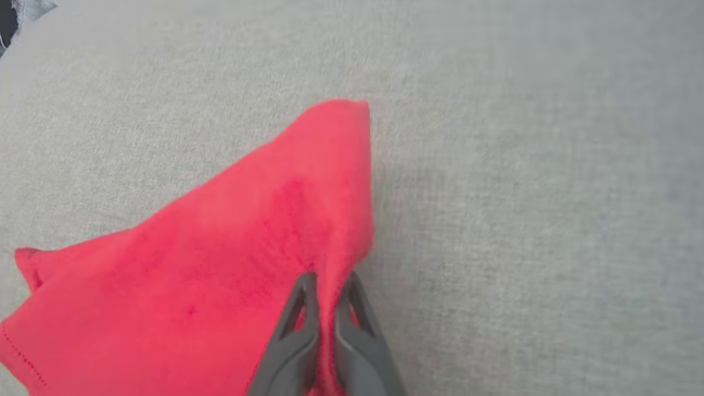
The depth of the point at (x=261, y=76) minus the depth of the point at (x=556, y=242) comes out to 0.101m.
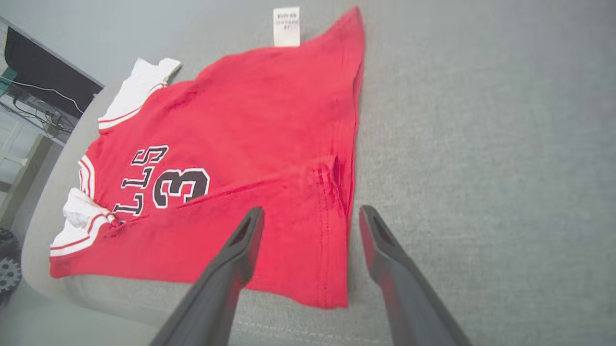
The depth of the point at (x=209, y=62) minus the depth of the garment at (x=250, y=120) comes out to 0.079m.
